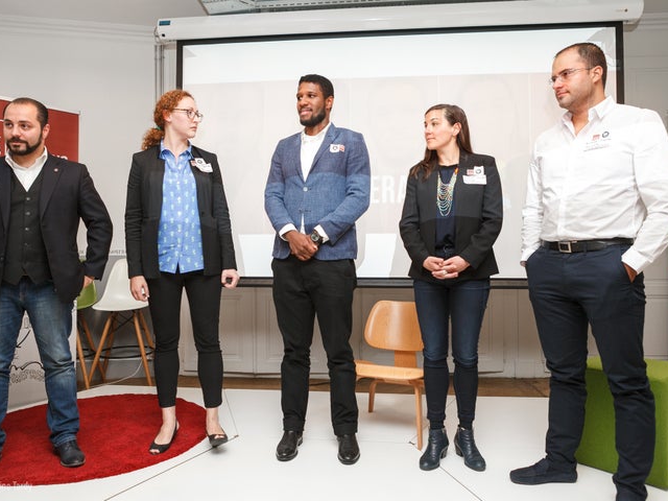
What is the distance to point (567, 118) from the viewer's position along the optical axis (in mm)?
1886

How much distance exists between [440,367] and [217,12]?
2.78 m

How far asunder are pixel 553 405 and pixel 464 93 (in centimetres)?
203

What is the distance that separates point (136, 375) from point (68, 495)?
2.09m

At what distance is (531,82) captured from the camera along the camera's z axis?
3.07 m

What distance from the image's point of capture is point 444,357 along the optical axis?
2.06 m

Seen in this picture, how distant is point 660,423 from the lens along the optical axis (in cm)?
186

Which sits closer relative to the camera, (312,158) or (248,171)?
(312,158)

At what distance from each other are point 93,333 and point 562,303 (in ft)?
11.4

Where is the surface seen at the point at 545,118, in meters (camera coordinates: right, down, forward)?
(1.36, -0.85, 3.08)

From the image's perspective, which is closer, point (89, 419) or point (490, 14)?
point (89, 419)

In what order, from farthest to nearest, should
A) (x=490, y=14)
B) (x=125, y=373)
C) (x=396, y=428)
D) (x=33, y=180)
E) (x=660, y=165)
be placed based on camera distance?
1. (x=125, y=373)
2. (x=490, y=14)
3. (x=396, y=428)
4. (x=33, y=180)
5. (x=660, y=165)

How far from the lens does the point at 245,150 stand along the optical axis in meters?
3.21

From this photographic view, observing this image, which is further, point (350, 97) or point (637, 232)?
point (350, 97)

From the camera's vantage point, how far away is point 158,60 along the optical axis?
154 inches

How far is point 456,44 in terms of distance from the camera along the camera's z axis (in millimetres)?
3097

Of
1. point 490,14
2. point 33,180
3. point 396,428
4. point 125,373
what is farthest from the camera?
point 125,373

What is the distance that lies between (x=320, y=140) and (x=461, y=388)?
125 centimetres

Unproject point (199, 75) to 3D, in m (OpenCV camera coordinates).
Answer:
(-0.92, -1.20, 3.20)

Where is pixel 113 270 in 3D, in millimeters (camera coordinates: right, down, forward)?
(-1738, 160, 3650)

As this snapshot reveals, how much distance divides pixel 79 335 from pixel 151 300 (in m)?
2.12

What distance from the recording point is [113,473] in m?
1.90

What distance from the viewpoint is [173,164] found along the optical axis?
6.98ft
